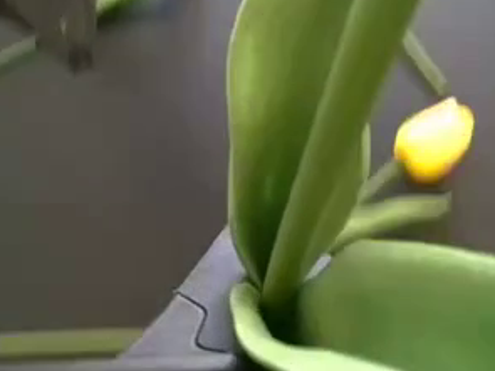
the yellow tulip physical width - 5.3cm
distance camera to the yellow tulip - 32.6cm
